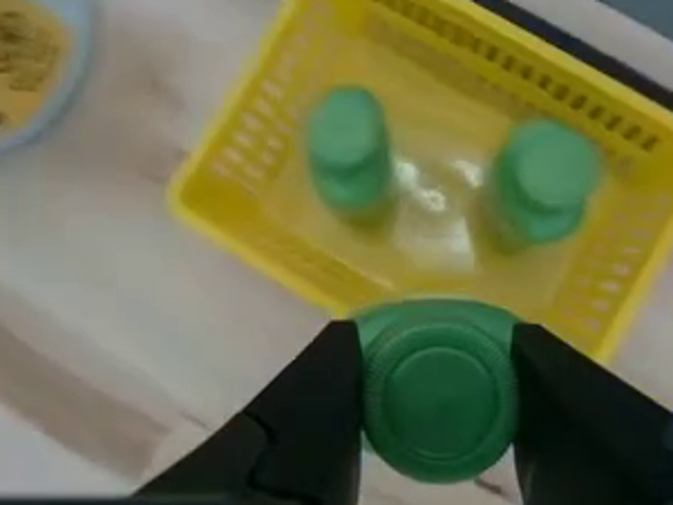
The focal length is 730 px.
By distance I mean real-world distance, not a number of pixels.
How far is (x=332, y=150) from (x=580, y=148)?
6.7 centimetres

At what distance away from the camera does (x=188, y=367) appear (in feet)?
0.987

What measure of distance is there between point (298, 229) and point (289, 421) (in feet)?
0.737

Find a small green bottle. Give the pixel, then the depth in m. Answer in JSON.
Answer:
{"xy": [439, 403], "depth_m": 0.093}

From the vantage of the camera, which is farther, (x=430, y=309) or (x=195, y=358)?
(x=195, y=358)

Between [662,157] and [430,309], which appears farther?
[662,157]

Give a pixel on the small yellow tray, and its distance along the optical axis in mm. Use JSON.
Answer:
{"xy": [251, 166], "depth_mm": 277}

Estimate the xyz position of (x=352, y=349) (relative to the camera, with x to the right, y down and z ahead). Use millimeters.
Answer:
(2, 13, 95)

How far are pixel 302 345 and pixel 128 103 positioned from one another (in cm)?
12.7

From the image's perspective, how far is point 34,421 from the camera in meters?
0.307

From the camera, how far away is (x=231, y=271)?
30.2 centimetres

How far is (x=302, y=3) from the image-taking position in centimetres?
25.0

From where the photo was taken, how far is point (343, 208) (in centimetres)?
22.9

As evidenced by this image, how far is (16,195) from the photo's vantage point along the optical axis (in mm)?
314

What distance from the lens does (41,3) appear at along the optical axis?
26.8cm

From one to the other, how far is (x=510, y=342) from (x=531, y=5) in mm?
229

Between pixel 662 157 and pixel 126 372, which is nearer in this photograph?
pixel 662 157

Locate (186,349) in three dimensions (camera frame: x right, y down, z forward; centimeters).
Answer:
(-6.1, 4.0, 30.2)

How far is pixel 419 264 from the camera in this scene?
29.1 cm
